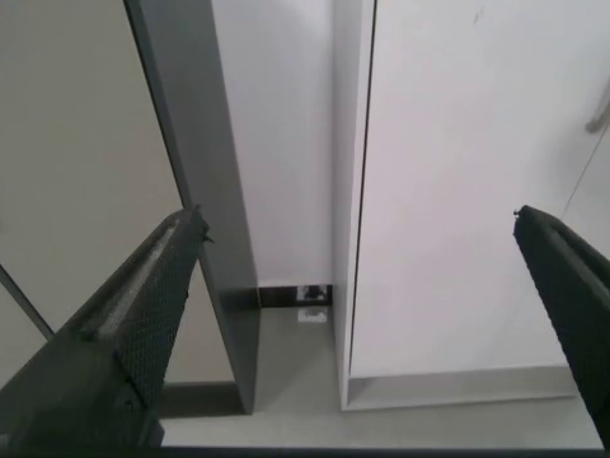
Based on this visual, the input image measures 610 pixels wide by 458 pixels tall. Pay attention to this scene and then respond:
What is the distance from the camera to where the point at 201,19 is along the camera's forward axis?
0.578 meters

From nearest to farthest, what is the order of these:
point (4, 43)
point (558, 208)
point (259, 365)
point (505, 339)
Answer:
point (4, 43)
point (558, 208)
point (505, 339)
point (259, 365)

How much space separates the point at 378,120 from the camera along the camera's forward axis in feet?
1.498

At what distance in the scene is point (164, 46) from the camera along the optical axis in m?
0.425

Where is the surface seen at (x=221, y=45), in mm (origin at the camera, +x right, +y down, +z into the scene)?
(-133, -296, 682)

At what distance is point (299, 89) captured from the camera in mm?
726

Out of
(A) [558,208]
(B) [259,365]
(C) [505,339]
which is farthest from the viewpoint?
(B) [259,365]

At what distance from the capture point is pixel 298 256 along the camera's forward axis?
0.975 metres

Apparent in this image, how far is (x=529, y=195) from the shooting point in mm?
528

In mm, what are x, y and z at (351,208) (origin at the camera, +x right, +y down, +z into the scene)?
(60, -26, 530)

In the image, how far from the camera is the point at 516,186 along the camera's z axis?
0.518m

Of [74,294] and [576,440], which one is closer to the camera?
[74,294]

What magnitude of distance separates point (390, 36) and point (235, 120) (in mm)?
416

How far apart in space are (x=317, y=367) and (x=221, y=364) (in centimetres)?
28.8

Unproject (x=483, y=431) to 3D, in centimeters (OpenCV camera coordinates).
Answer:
(37.8, 42.9, 84.5)

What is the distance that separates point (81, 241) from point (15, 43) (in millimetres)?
238

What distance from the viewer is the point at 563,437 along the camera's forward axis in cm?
82.8

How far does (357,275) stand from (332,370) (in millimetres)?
433

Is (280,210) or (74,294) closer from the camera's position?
(74,294)

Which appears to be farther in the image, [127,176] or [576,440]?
[576,440]

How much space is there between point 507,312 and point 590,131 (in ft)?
1.138

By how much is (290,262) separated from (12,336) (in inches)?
21.22

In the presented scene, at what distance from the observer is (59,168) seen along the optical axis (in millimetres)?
469
